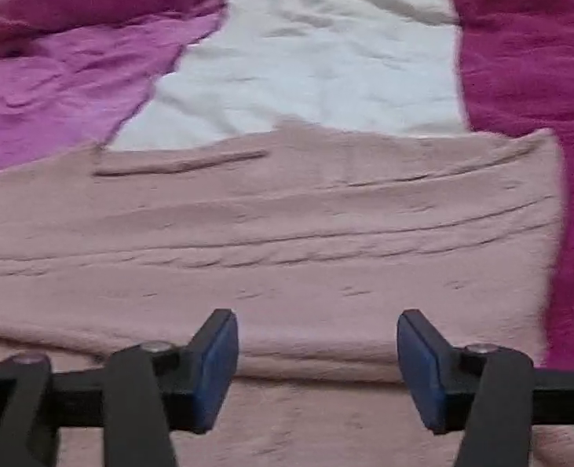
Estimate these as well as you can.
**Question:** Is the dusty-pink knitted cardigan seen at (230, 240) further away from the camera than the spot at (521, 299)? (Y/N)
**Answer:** Y.

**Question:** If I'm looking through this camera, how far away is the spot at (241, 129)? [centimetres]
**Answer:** Roughly 43.2 centimetres.

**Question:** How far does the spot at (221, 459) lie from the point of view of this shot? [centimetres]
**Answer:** Roughly 20.8 centimetres.

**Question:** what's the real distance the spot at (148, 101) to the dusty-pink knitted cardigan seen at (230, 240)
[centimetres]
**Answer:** Roughly 26.3 centimetres.

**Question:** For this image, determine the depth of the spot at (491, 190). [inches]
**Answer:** Roughly 11.9 inches.

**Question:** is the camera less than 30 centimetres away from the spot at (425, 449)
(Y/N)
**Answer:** Y.

